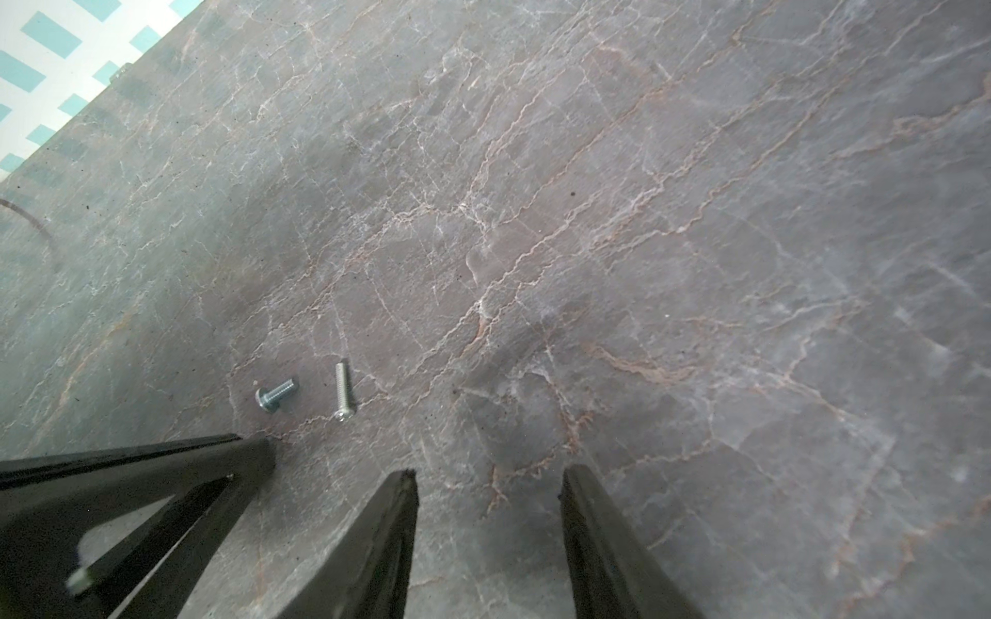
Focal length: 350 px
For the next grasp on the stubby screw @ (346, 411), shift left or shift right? Left.
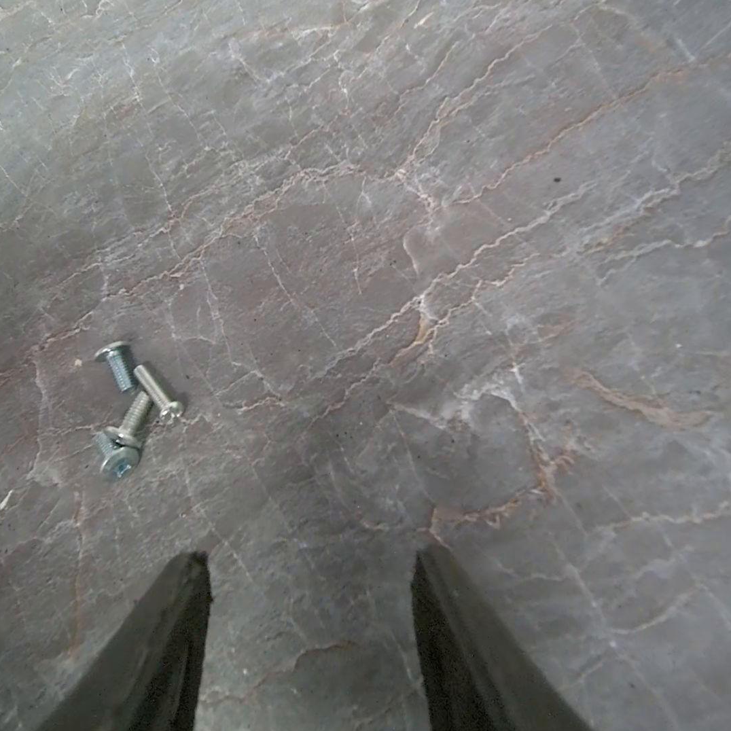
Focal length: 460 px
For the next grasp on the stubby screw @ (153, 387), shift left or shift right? Left.
